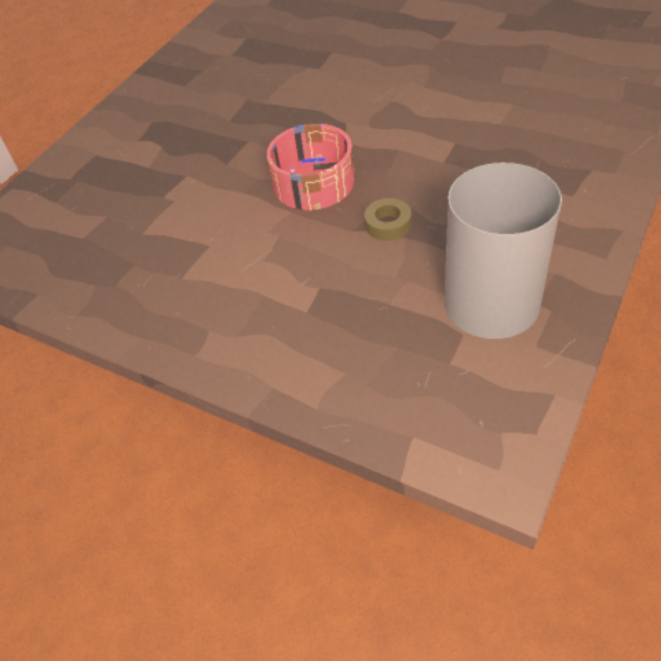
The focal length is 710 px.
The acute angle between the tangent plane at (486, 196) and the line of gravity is 0 degrees.
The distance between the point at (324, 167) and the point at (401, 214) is 0.161 metres.
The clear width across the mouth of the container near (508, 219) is 0.103 metres.
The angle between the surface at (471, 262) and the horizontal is 90 degrees.
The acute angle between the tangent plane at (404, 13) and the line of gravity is 90 degrees.
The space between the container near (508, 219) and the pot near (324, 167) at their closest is 0.206 metres.
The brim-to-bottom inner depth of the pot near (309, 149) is 0.052 metres.
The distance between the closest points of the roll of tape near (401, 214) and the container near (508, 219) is 0.097 metres.
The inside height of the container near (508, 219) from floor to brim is 0.151 metres.
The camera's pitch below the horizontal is 50 degrees.
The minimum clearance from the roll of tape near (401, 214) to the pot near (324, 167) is 0.051 metres.
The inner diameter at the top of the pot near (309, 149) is 0.103 metres.
